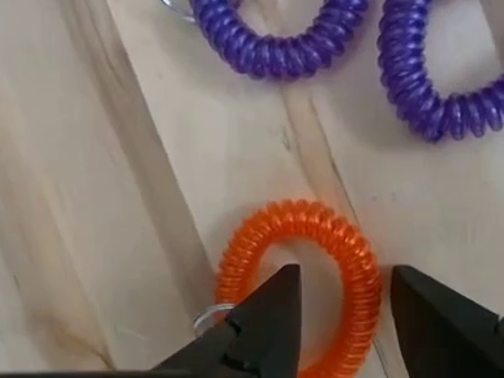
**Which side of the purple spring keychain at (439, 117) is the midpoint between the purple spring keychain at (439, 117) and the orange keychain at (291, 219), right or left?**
left

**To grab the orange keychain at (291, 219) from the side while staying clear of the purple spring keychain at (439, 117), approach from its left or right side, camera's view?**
left

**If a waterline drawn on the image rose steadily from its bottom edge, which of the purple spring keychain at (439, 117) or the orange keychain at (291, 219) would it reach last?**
the purple spring keychain

